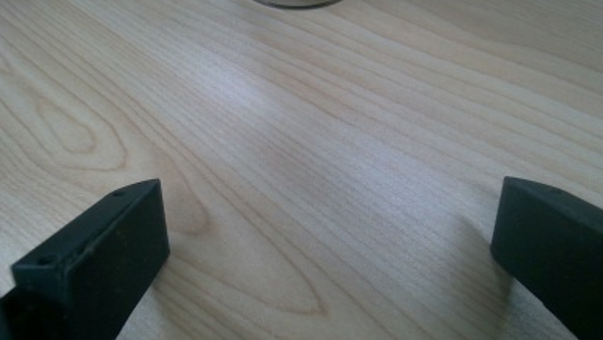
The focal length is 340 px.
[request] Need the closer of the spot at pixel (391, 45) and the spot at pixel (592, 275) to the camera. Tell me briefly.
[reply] It looks like the spot at pixel (592, 275) is nearer.
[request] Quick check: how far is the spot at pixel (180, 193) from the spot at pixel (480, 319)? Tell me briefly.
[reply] About 140 millimeters apart.
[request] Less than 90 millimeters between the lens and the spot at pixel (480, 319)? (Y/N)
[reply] N.
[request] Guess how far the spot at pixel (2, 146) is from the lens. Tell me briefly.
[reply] I'd estimate 175 millimeters.
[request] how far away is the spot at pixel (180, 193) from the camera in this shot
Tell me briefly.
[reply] The camera is 161 millimeters from the spot at pixel (180, 193).
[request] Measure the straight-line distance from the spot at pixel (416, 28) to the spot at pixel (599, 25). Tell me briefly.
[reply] They're about 114 millimeters apart.
